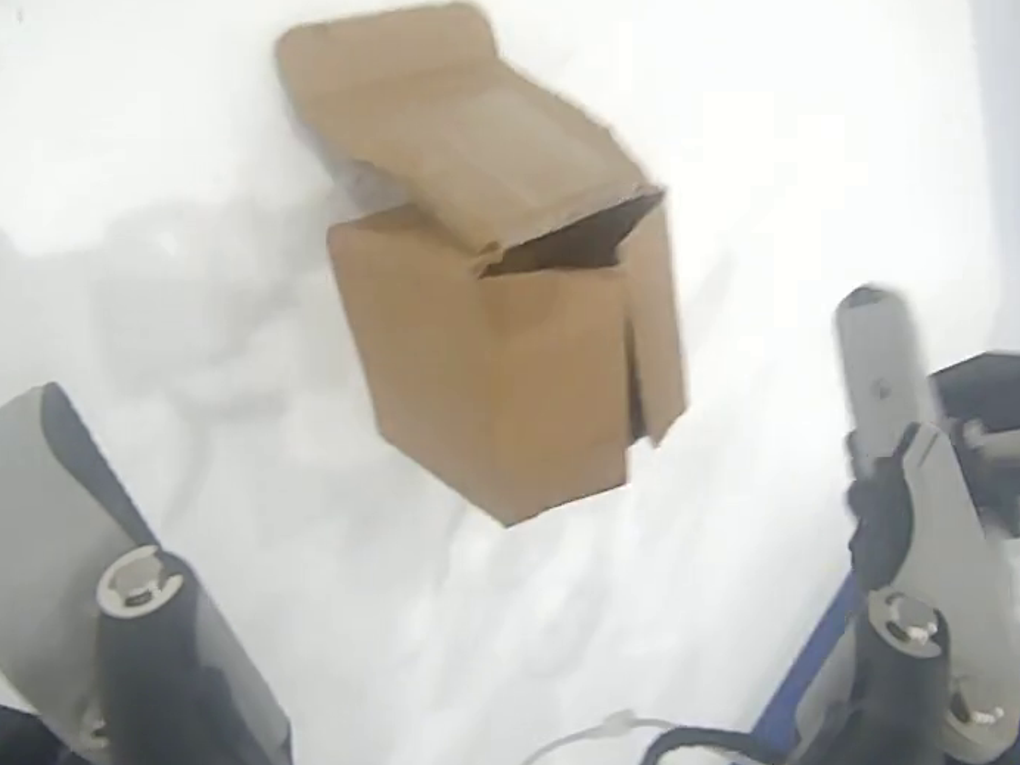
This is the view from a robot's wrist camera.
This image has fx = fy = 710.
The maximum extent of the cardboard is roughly 6.4 inches.
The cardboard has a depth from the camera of 7.0 inches.
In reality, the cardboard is 4.1 inches wide.
